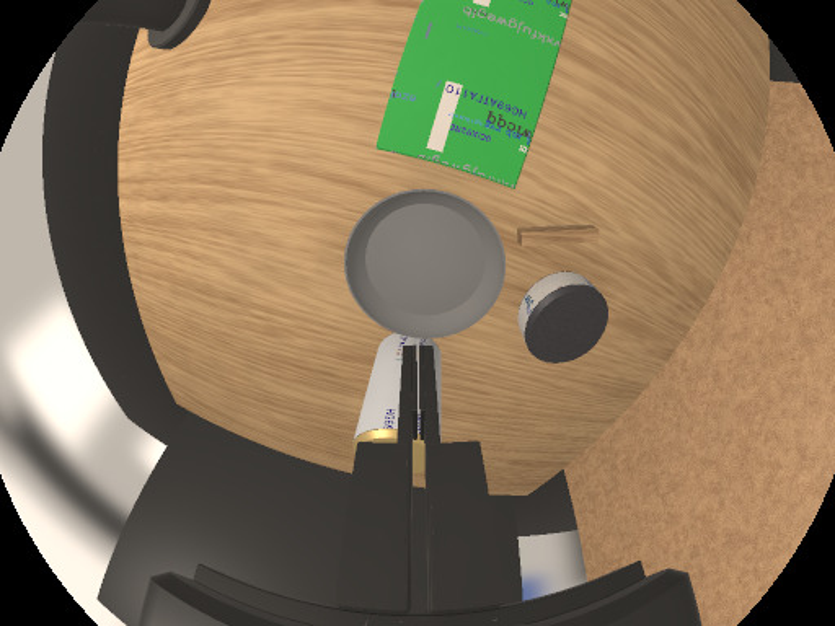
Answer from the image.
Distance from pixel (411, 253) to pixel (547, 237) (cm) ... 11.2 cm
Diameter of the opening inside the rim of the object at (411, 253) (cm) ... 12.7 cm
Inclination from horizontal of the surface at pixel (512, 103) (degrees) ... 0 deg
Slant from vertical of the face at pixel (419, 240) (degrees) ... 90 deg
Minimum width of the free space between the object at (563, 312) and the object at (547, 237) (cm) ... 3.0 cm
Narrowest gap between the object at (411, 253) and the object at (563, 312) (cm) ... 3.0 cm
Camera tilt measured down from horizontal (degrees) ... 58 deg
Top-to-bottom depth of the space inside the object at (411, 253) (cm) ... 1.8 cm
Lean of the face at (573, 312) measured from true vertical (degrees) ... 90 deg
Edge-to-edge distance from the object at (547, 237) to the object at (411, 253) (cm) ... 1.6 cm
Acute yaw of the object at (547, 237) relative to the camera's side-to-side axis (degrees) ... 9 deg
